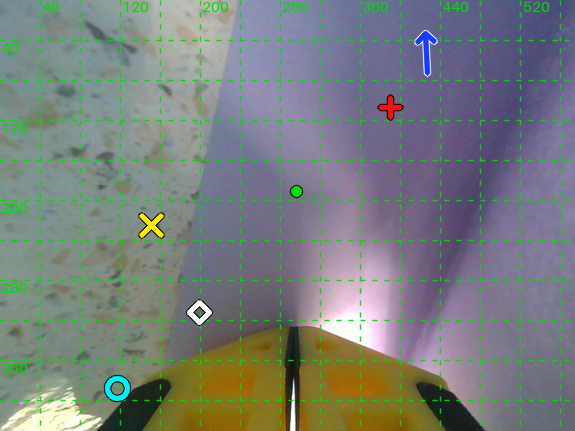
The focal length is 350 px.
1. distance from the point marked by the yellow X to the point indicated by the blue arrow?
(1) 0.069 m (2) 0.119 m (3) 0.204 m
1
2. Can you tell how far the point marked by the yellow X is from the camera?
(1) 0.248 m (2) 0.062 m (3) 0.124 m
2
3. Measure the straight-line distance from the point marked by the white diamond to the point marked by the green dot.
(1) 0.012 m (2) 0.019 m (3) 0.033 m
3
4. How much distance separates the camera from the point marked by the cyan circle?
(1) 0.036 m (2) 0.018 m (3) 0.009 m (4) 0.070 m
4
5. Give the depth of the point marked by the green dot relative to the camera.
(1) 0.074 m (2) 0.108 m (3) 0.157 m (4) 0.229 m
1
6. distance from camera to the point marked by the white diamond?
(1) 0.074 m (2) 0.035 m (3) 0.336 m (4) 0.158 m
1
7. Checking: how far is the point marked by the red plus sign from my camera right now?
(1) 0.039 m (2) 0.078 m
2
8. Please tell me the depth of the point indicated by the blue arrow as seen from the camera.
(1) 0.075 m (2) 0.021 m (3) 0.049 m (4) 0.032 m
1
